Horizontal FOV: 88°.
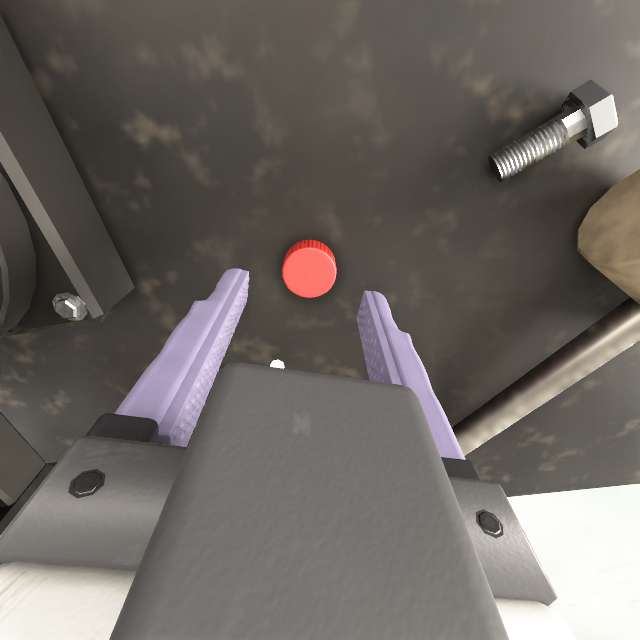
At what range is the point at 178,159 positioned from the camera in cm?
18.3

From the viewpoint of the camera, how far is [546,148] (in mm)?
165

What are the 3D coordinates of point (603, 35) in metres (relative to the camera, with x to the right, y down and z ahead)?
(0.135, -0.135, 0.157)

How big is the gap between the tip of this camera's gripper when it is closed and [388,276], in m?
0.074

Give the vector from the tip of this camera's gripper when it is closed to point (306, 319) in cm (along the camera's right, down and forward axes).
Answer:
(-0.2, 1.2, 6.6)

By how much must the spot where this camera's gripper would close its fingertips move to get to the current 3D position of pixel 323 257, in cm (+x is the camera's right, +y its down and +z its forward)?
(1.0, -2.4, 2.7)

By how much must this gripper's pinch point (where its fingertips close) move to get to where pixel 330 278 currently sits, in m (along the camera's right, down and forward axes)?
(0.014, -0.013, 0.033)

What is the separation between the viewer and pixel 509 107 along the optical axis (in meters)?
0.172

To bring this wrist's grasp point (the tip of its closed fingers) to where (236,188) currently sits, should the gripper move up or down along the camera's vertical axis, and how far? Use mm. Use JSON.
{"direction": "up", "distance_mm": 63}

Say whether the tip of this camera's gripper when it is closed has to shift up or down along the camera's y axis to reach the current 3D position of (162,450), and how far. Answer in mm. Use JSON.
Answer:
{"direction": "down", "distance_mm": 36}

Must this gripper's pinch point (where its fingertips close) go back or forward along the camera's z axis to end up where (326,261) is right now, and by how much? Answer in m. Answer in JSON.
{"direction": "forward", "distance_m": 0.028}

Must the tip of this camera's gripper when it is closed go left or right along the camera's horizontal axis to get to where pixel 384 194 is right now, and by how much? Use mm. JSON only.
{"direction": "right", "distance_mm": 45}

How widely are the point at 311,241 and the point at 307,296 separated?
3.4 centimetres

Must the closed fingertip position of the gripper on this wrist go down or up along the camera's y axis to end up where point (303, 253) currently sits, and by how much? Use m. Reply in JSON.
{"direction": "up", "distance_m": 0.026}

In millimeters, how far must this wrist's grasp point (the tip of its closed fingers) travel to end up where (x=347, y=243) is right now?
58

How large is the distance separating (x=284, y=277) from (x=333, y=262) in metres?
0.031

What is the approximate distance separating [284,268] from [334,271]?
30 millimetres

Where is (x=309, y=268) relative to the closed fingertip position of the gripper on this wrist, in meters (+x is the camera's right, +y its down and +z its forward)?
(0.001, -0.018, 0.030)

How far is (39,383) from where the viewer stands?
0.262 meters

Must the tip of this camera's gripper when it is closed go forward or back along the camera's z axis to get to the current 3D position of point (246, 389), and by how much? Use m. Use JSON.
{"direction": "back", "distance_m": 0.123}
